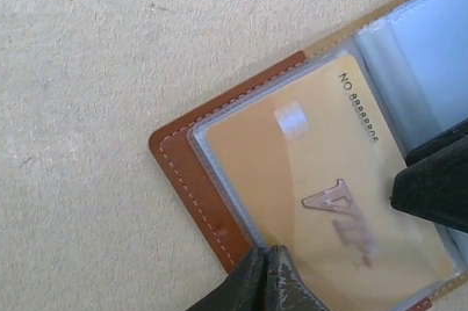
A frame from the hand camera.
Question: If this image were split down the middle into two tiles, which tile would hold the part of the card holder at (403,79), right or left?
A: left
B: right
Answer: B

Question: If the card holder at (403,79) were knocked straight sideways toward the farther of the photo's left and right edges, which edge would it head for, right or left?
A: left
B: right
Answer: A

